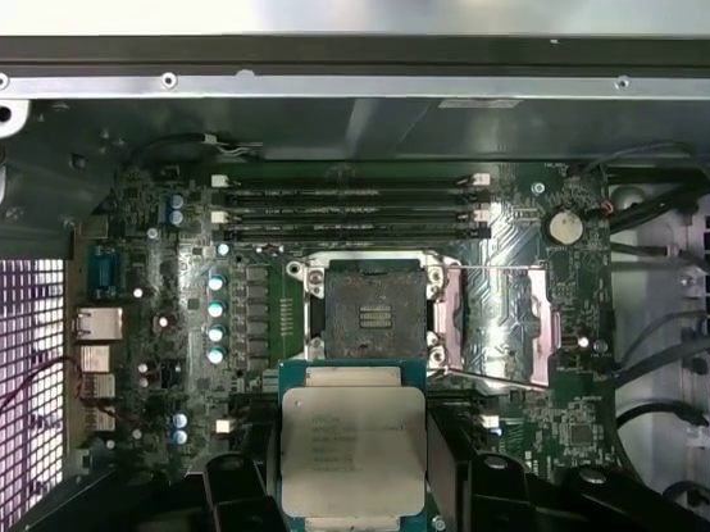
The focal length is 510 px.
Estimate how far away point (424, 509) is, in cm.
15.0
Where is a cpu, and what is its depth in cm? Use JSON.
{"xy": [353, 448], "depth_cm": 15.0}
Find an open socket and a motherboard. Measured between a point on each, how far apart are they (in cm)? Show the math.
Open socket: at (374, 315), depth ≈ 29.6 cm
Motherboard: at (172, 303), depth ≈ 29.6 cm
Gap in the image plane ≈ 11.8 cm
Depth gap = 29.6 − 29.6 = 0.0 cm
Distance = √(gap in the image plane² + depth gap²) = √(11.8² + 0.0²) = 11.8 cm
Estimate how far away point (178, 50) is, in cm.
15.0
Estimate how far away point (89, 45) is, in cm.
15.0
